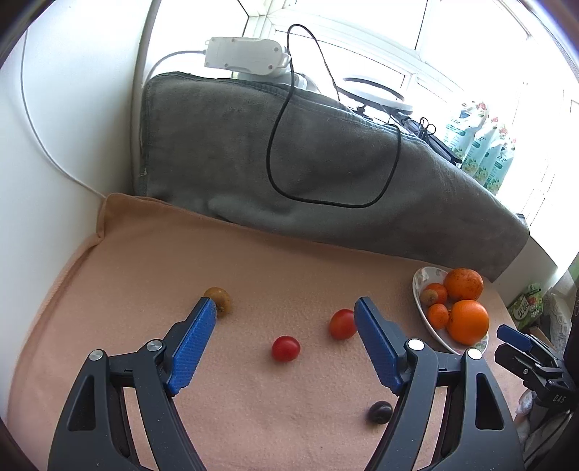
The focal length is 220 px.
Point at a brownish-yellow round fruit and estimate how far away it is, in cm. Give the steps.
Pixel: (220, 296)
Opposite edges: (210, 287), (228, 313)
Apparent size = √((228 - 210)² + (313 - 287)²) = 32 px
Real size ≈ 2.9 cm
Distance from the camera = focal length × real size / apparent size = 220 × 2.9 / 32 = 19.9 cm
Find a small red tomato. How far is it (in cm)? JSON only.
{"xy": [286, 347], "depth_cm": 18.1}
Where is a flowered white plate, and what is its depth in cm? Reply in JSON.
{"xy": [427, 275], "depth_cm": 31.0}
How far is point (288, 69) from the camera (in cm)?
19.9
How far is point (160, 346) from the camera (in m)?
0.068
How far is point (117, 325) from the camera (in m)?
0.156
